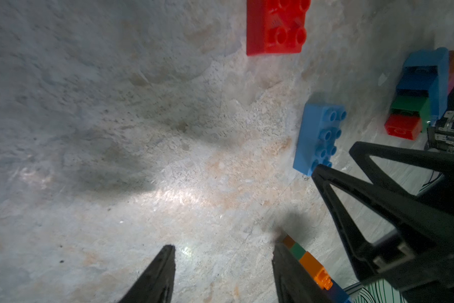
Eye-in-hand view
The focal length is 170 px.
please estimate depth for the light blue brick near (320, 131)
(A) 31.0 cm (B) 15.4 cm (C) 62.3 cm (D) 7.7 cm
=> B
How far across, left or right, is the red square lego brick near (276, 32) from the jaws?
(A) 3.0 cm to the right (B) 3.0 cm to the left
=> A
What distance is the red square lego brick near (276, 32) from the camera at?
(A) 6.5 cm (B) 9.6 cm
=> B
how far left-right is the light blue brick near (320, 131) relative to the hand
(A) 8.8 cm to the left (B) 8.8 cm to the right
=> B
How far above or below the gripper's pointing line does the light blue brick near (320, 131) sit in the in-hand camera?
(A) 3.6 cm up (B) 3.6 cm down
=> A
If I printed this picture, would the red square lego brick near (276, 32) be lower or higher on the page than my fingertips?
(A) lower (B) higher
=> B
